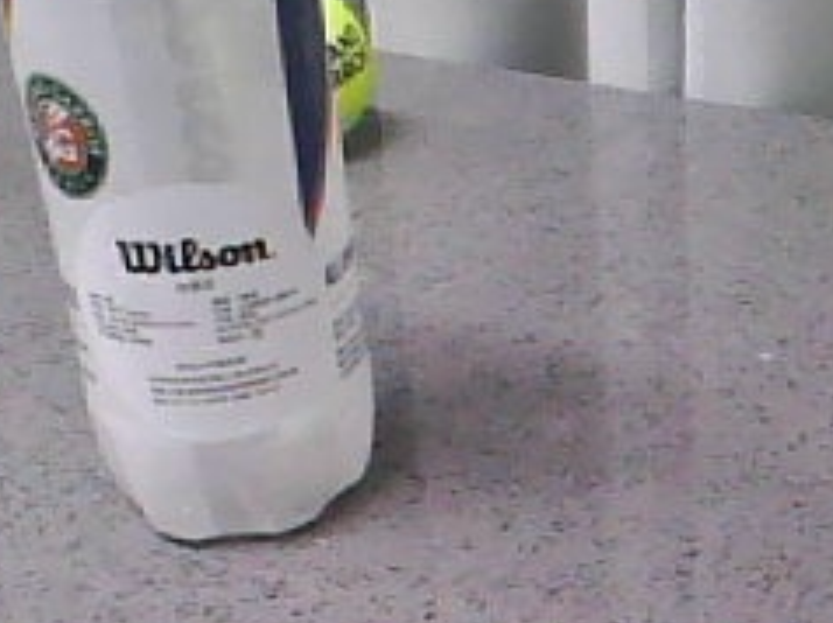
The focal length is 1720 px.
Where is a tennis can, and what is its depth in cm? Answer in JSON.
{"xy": [173, 103], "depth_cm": 38.5}
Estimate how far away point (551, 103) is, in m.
0.755
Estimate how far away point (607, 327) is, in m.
0.565
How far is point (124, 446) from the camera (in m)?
0.447
